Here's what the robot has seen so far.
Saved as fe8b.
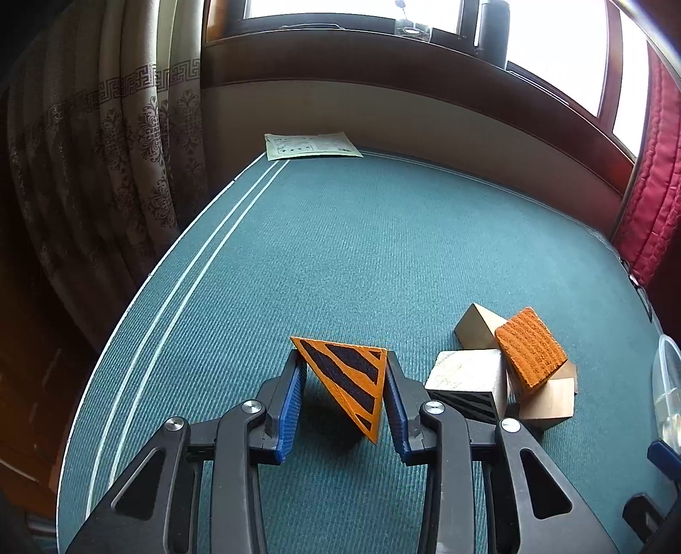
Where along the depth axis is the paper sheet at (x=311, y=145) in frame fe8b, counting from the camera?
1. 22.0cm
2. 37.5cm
2
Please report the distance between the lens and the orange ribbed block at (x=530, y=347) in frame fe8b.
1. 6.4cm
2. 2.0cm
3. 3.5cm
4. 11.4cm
4
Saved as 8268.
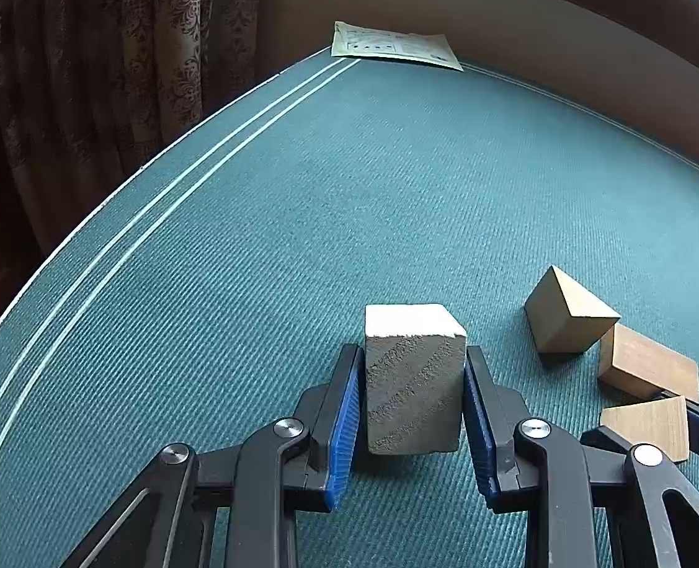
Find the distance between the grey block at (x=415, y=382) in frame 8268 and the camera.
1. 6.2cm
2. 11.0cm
2
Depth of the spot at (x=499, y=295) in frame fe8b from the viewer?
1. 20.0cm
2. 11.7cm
1
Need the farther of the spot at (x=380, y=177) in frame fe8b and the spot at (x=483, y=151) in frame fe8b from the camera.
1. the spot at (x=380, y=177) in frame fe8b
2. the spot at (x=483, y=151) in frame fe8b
2
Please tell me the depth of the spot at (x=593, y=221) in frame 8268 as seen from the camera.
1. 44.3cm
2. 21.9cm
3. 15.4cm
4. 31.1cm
2
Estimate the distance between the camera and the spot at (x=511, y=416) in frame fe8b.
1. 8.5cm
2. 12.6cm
2
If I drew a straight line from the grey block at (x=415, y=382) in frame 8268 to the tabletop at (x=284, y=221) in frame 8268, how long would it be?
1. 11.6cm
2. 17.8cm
1
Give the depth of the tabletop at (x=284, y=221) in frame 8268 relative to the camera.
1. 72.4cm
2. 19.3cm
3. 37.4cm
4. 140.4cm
2
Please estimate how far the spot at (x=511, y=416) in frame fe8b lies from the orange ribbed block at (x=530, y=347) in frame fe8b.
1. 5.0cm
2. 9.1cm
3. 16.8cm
1
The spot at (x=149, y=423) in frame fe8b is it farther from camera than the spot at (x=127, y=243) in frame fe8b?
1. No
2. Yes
1
